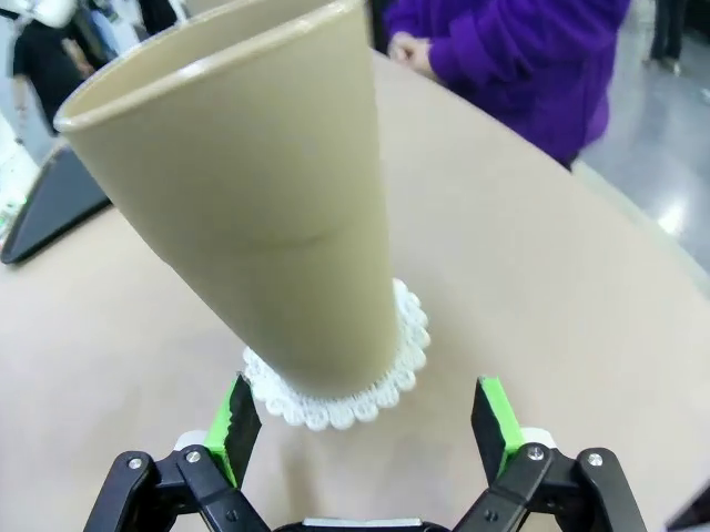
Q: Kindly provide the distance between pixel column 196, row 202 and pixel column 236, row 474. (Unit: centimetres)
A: 7.7 centimetres
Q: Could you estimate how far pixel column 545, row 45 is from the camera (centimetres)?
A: 37.5 centimetres
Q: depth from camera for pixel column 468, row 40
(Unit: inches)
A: 16.7 inches
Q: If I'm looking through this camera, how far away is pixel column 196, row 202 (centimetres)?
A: 8.1 centimetres
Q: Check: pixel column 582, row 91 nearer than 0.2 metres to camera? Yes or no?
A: no
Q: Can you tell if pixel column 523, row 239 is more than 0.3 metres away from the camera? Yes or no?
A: no
